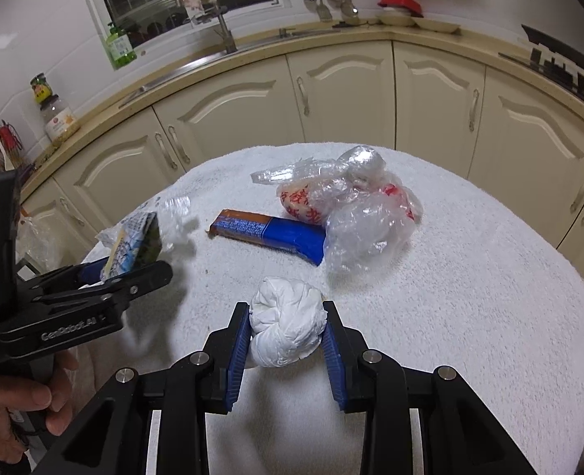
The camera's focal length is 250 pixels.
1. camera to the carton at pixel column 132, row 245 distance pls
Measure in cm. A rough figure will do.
It's roughly 15 cm from the lens.
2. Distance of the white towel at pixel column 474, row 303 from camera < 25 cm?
Yep
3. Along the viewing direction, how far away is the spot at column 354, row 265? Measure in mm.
146 mm, roughly.
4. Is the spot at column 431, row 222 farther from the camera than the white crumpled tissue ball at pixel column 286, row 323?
Yep
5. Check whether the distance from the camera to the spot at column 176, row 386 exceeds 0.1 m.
Nope
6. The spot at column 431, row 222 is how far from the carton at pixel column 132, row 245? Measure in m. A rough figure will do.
roughly 0.23 m
